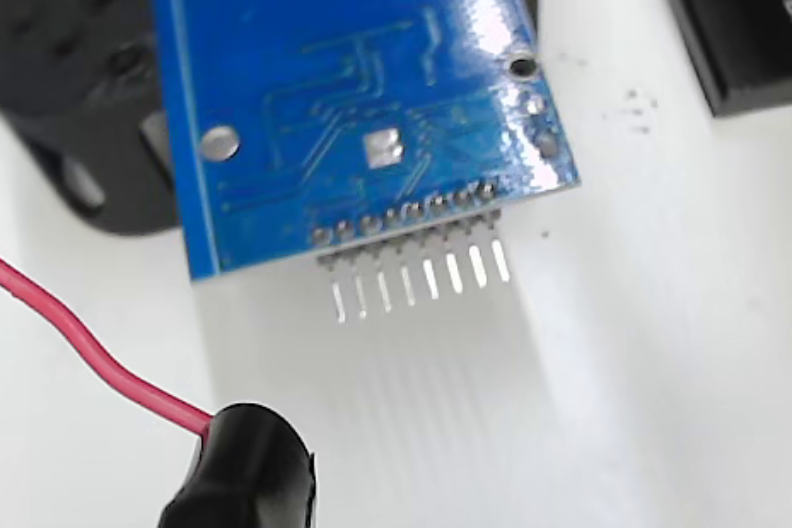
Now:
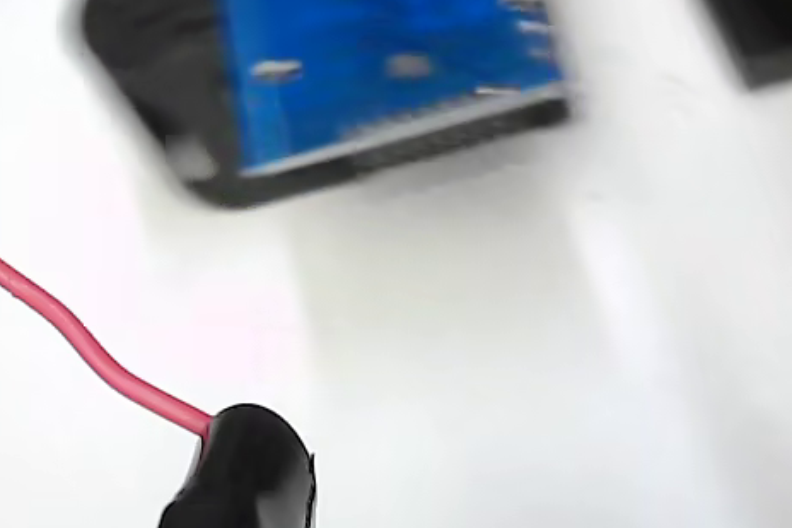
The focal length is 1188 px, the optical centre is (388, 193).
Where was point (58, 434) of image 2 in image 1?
out of view
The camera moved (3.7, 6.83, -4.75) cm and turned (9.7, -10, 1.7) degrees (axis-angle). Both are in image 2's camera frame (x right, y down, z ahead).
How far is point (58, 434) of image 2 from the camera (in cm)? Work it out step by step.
Match in image 1: out of view, so can't triangulate
Depth by eye ≈ 35.0 cm
